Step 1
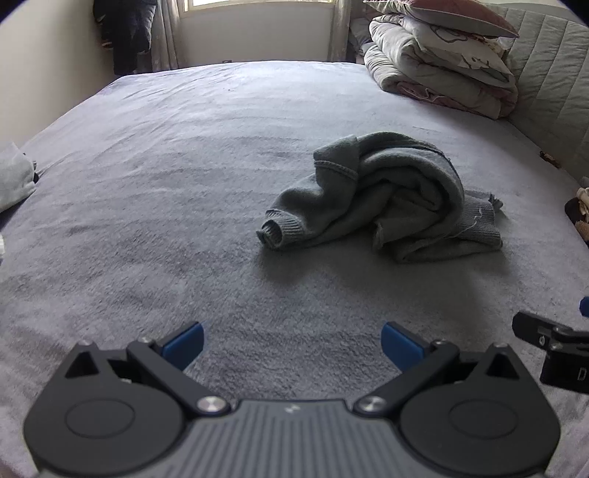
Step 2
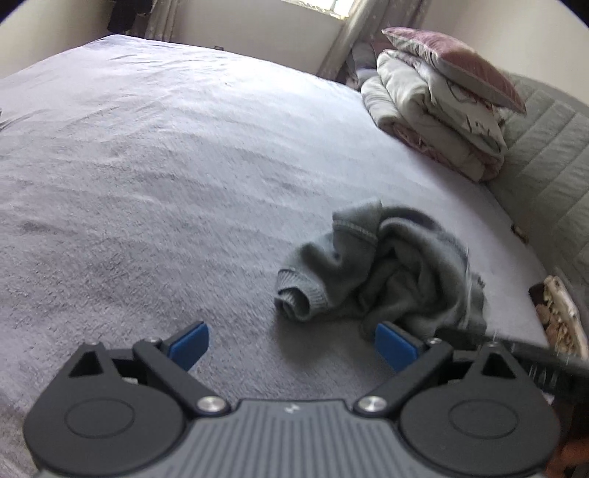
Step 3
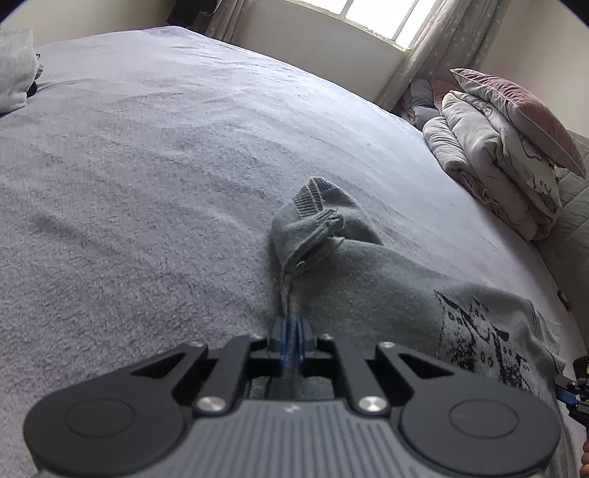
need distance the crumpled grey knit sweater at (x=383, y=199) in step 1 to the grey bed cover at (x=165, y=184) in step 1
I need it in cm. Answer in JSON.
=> {"answer_cm": 28.5}
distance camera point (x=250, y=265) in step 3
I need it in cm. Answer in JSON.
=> {"answer_cm": 18.5}
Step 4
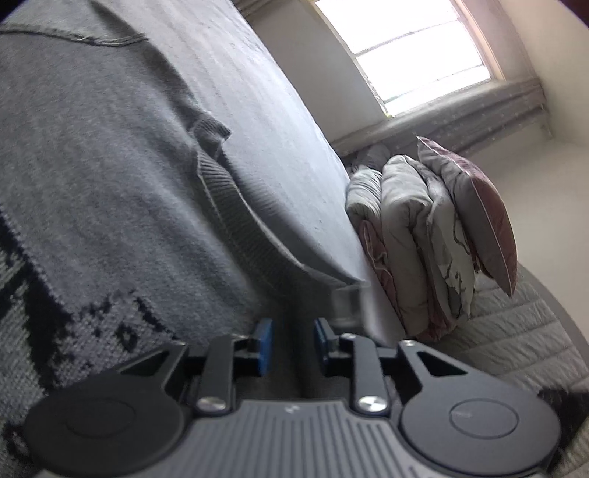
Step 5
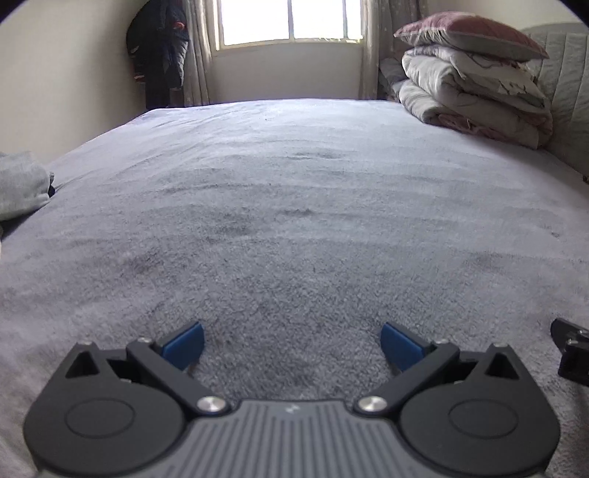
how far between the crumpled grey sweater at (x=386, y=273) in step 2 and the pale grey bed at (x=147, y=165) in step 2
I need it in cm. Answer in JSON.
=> {"answer_cm": 30.5}
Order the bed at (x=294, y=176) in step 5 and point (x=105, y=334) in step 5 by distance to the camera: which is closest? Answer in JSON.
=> {"answer": "point (x=105, y=334) in step 5"}
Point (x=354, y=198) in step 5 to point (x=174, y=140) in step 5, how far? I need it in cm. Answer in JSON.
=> {"answer_cm": 53.2}
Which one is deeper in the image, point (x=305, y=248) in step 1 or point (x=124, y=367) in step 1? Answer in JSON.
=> {"answer": "point (x=305, y=248) in step 1"}
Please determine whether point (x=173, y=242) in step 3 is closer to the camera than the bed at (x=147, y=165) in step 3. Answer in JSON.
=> {"answer": true}
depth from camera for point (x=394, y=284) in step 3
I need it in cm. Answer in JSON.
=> {"answer_cm": 19.1}
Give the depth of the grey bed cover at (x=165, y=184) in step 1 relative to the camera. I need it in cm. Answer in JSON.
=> {"answer_cm": 34.8}
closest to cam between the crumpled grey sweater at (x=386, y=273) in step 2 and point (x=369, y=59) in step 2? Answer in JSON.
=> {"answer": "crumpled grey sweater at (x=386, y=273) in step 2"}
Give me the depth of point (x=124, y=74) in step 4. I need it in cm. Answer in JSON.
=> {"answer_cm": 12.5}
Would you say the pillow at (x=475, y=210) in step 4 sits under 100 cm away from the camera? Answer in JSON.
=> {"answer": true}
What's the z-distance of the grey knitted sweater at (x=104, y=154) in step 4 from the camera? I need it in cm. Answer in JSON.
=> {"answer_cm": 9.9}
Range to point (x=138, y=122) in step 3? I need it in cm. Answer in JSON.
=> {"answer_cm": 25.3}
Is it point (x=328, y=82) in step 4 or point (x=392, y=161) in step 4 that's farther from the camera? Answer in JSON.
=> {"answer": "point (x=328, y=82) in step 4"}
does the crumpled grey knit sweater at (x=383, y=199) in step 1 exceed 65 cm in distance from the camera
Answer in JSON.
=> {"answer": false}
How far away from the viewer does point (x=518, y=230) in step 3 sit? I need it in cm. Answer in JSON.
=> {"answer_cm": 73.8}
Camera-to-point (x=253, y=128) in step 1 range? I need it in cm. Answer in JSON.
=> {"answer_cm": 48.1}
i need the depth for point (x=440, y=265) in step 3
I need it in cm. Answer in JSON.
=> {"answer_cm": 30.6}
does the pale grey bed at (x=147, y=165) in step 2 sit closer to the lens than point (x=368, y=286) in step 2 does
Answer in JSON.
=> {"answer": false}
